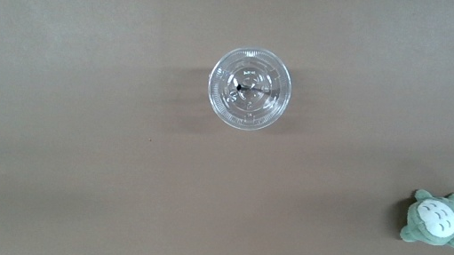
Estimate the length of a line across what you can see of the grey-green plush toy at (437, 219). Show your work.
Physical span ≈ 7.7 cm
Opposite edges: (434, 244), (441, 198)
Apparent span = √((441 − 434)² + (244 − 198)²) = 47 px
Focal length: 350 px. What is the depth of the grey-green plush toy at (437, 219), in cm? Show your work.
Depth = focal length × physical span ÷ apparent span = 350 × 7.7 ÷ 47 = 57.3 cm
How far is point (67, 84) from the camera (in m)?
0.55
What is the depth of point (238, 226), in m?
0.61
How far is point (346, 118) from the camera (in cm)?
56.1
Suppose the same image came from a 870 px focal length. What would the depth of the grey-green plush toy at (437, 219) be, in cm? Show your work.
Depth = focal length × physical span ÷ apparent span = 870 × 7.7 ÷ 47 = 142.5 cm
